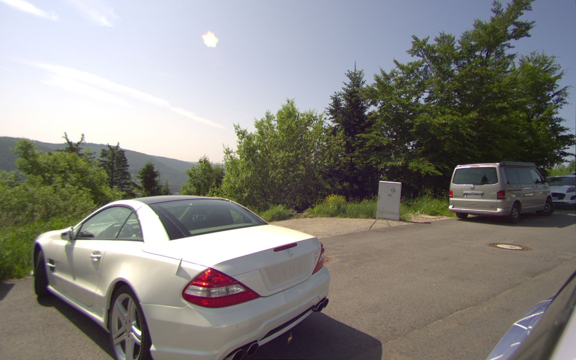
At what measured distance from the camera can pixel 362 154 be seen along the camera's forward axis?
16.0m

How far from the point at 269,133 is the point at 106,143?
1991 inches

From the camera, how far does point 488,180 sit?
9.78m

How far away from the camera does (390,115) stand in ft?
60.4

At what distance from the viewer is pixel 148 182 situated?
33.0 meters

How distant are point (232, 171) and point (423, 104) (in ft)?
34.0

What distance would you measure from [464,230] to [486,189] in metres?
2.30

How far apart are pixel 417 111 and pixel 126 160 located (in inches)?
2192

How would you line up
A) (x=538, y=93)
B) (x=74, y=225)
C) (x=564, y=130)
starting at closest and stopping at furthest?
(x=74, y=225), (x=538, y=93), (x=564, y=130)

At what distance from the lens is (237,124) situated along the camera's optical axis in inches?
645

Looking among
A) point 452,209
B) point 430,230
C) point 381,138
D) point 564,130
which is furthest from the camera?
point 564,130

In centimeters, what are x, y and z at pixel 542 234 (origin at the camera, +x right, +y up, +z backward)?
(667, -144, -768)

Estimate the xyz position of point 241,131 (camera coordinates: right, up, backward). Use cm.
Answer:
(-237, 240, -1642)

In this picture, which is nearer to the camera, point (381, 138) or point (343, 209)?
point (343, 209)

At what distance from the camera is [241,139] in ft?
54.3

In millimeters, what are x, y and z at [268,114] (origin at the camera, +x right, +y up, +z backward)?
(-938, 3501, -17324)

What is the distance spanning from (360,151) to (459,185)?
6182mm

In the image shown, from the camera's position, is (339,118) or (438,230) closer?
(438,230)

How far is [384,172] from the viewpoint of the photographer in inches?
684

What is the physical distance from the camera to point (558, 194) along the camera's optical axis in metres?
13.5

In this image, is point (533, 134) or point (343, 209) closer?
point (343, 209)

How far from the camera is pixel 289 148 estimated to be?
1527 cm

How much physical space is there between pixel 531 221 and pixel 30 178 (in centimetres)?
1849
